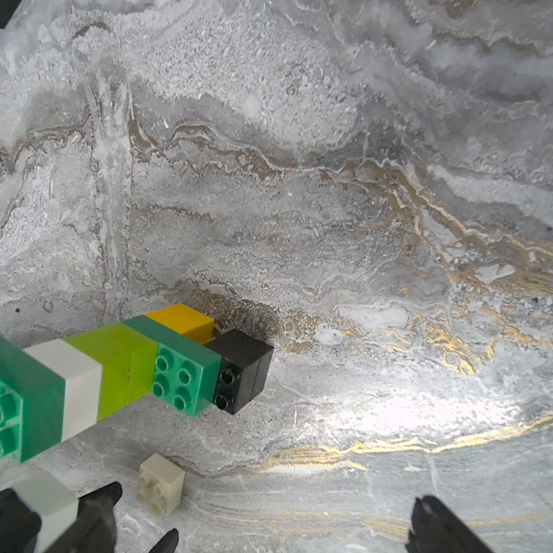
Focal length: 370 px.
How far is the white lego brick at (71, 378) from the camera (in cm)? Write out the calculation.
Real size ≈ 4.4 cm
Endpoints: (55, 340), (90, 425)
Apparent size = √((90 − 55)² + (425 − 340)²) = 92 px
Distance from the camera = focal length × real size / apparent size = 370 × 4.4 / 92 = 17.7 cm
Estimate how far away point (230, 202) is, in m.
0.238
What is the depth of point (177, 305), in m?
0.266
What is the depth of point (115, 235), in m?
0.288
